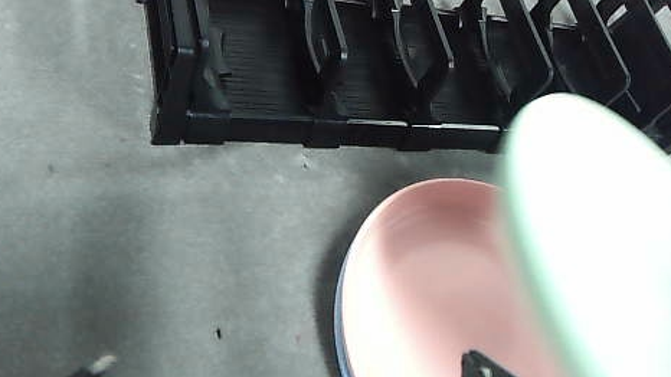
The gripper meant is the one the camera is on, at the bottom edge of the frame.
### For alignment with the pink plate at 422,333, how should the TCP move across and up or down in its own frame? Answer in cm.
Right 7.5 cm, down 12.0 cm.

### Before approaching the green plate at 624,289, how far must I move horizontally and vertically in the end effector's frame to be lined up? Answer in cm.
Right 14.9 cm, down 6.2 cm.

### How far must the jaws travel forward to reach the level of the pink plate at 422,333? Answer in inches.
8.6 in.

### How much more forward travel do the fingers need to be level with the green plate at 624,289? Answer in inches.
6.3 in.

